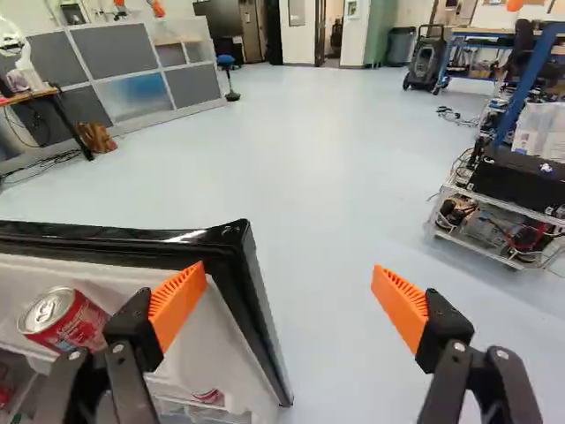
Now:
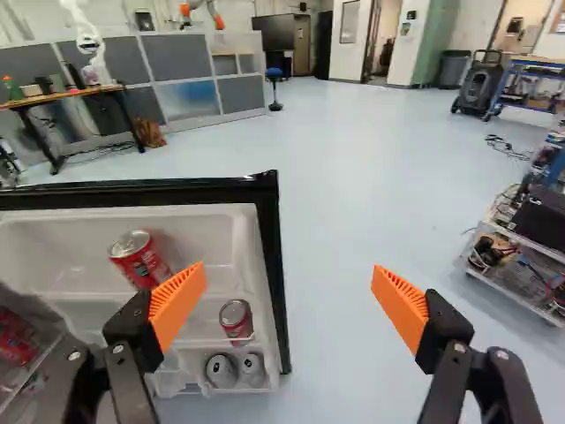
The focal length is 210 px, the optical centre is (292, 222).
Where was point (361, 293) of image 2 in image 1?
[345, 269]
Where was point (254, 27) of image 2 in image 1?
[197, 13]
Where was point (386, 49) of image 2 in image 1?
[335, 30]
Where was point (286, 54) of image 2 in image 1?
[235, 40]
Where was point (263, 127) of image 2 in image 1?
[223, 119]
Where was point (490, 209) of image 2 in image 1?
[450, 174]
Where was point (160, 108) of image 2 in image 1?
[104, 108]
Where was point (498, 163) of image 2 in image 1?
[449, 132]
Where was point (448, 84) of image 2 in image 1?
[397, 61]
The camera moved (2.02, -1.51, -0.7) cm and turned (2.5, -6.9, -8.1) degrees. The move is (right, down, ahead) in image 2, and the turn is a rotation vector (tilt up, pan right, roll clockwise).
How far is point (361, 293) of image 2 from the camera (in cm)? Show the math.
Same point in image 1: (345, 269)
Lens distortion: small
With the camera's turn undone = (345, 269) rotated by (-2.5, 6.9, 8.1) degrees = (365, 290)
Disparity in x = 365 - 361 = 4 px, too small to triangulate
Depth ≈ 104.2 cm
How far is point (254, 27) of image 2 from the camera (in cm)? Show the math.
Same point in image 1: (197, 13)
Lens distortion: too large to triangulate
Depth ≈ 640.9 cm
